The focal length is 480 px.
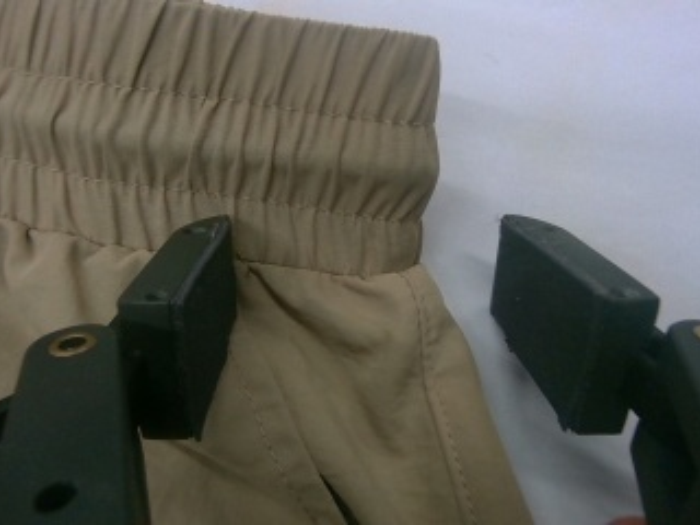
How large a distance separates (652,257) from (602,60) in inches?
2.45

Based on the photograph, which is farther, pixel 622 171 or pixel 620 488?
pixel 622 171

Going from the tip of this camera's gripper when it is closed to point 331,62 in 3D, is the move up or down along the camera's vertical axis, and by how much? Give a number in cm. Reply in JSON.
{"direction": "up", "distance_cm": 4.9}

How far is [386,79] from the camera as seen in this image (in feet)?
0.334

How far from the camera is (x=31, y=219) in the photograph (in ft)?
0.421

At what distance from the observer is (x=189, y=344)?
7.3cm

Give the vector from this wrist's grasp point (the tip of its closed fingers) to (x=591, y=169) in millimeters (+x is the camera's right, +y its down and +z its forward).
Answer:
(55, -29, 6)

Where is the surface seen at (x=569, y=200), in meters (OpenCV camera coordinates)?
(0.053, -0.015, 0.116)

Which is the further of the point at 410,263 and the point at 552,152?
the point at 552,152

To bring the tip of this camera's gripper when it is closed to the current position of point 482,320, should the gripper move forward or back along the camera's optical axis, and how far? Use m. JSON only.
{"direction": "back", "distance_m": 0.021}

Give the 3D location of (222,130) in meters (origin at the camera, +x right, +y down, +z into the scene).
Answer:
(-0.029, -0.030, 0.106)

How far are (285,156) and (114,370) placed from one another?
0.195 ft

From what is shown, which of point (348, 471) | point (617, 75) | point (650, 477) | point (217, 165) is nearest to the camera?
point (650, 477)

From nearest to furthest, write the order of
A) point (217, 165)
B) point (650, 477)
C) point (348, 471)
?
1. point (650, 477)
2. point (348, 471)
3. point (217, 165)

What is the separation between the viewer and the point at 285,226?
109 millimetres

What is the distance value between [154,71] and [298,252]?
0.182 feet

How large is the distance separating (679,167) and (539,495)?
8.2cm

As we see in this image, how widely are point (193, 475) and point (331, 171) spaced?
2.62 inches

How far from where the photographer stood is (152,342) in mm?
71

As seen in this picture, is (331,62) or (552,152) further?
(552,152)

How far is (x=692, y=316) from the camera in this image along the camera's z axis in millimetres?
98

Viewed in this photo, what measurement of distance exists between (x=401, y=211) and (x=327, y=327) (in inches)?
1.15

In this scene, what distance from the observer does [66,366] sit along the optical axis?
6.3cm

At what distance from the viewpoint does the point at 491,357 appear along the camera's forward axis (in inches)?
3.47

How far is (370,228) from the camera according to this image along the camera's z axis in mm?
104

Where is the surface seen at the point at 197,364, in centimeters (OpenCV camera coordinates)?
(-2.5, 1.7, 7.7)

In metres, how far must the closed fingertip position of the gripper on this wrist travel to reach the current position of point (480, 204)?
0.035
